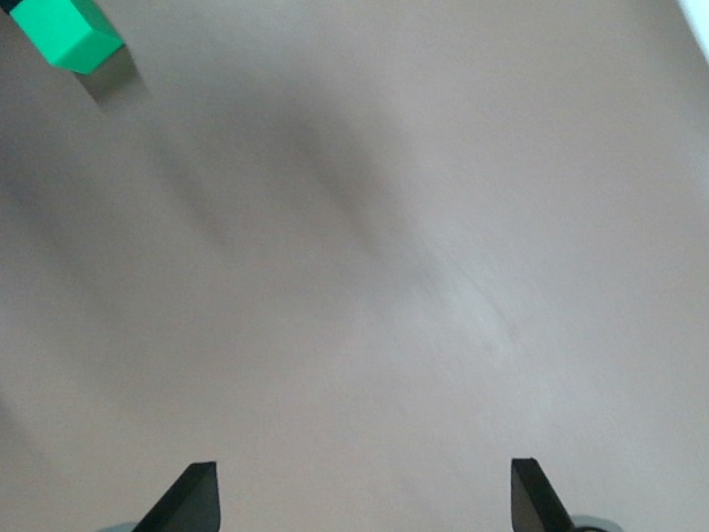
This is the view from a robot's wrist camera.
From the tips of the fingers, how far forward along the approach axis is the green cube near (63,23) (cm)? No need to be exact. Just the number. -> 15
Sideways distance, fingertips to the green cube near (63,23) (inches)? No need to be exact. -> 7 left
